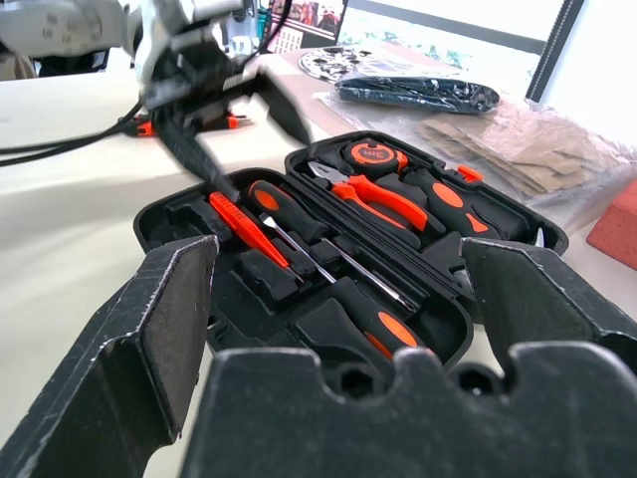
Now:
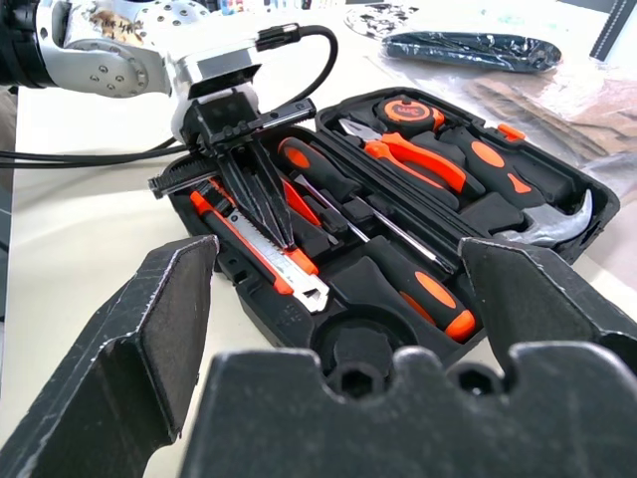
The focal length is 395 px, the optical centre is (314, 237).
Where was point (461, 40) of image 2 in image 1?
[408, 84]
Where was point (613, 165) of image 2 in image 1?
[551, 202]
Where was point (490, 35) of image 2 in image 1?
[434, 80]
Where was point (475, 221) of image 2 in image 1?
[436, 260]
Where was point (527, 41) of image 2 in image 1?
[467, 85]
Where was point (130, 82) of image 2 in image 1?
moved
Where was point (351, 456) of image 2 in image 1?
on the gripper
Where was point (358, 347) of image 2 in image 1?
hidden
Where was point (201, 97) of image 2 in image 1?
moved
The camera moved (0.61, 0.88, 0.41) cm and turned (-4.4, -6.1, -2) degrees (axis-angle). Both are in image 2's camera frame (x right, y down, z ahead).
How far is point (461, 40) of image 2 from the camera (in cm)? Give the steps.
Same point in image 1: (408, 84)
Lens distortion: small
Without the rotation = (408, 84) rotated by (4.4, 6.1, 2) degrees = (464, 47)
Shift in y = 47 − 40 = 7 px, too small to triangulate
Estimated depth ≈ 51.0 cm
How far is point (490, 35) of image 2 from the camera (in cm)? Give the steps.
Same point in image 1: (434, 80)
Lens distortion: small
Without the rotation = (434, 80) rotated by (4.4, 6.1, 2) degrees = (493, 42)
Shift in y = 42 − 35 = 7 px, too small to triangulate
Estimated depth ≈ 49.2 cm
